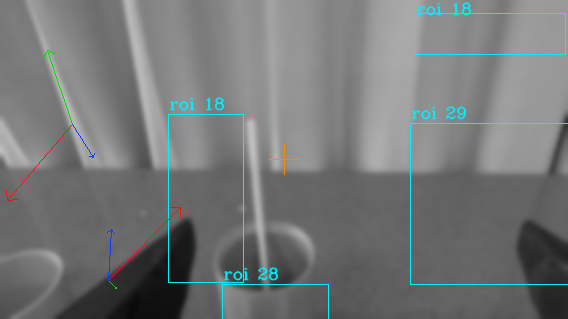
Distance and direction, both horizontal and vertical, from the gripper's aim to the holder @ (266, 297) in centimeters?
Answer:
4.4 cm left / 16.8 cm down
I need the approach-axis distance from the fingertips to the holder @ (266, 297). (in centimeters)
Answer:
~11.2 cm
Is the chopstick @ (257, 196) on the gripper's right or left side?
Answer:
Left
